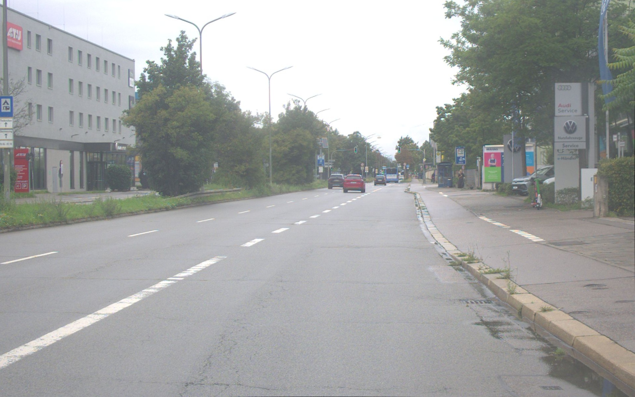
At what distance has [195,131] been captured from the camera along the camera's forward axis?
171 ft

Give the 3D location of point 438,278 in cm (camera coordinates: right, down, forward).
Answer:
(209, 142, 1924)

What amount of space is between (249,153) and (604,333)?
63670 millimetres

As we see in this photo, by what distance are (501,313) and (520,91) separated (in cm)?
3156

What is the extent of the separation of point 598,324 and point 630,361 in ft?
7.54

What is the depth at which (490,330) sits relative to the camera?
12.6 m

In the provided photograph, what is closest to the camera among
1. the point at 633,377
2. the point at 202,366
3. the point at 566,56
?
the point at 633,377

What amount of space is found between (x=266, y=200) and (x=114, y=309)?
198 feet

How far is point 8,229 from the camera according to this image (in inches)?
1131

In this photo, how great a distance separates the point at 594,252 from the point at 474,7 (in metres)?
23.1

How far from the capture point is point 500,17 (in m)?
44.1

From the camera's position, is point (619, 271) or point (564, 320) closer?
point (564, 320)

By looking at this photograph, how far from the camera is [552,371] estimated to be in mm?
9812

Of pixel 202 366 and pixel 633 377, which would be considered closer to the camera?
pixel 633 377

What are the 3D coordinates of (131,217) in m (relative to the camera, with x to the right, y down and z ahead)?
(-6.55, 0.80, 40.40)

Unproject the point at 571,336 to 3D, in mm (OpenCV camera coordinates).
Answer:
(2503, 1385, 11084)

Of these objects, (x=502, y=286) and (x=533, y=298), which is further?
(x=502, y=286)

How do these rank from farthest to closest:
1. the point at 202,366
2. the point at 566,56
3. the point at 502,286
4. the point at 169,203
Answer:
the point at 169,203 → the point at 566,56 → the point at 502,286 → the point at 202,366

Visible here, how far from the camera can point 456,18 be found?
149 ft

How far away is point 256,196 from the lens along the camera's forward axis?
237ft

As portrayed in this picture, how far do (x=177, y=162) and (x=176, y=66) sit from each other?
17.4 ft

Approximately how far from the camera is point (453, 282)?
18.5 m

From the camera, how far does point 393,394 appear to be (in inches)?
341
